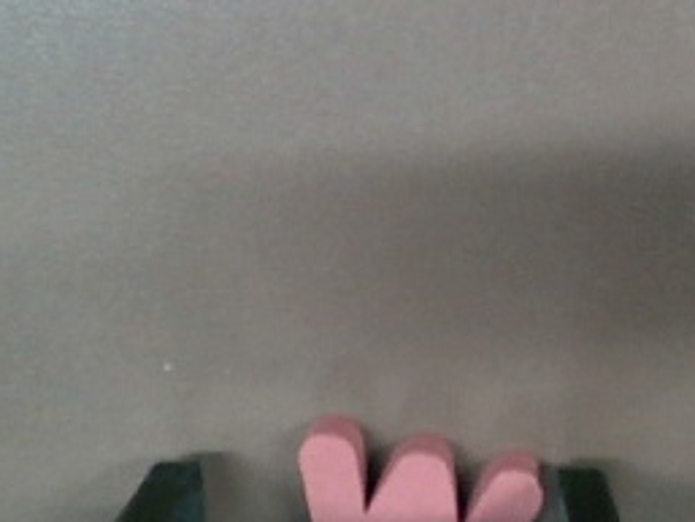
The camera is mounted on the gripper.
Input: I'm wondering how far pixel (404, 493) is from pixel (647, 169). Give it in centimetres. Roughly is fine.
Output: ~6 centimetres
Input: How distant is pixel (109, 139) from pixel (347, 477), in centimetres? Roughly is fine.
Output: ~6 centimetres
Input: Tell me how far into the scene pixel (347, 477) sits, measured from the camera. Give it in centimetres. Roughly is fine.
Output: ~16 centimetres
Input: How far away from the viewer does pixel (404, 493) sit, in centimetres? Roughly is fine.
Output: ~16 centimetres
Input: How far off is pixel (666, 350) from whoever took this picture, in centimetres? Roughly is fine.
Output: ~15 centimetres
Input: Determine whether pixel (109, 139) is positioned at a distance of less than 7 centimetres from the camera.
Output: nope
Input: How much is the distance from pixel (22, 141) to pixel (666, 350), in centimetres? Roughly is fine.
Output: ~10 centimetres
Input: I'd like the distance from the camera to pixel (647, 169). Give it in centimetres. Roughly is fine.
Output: ~15 centimetres
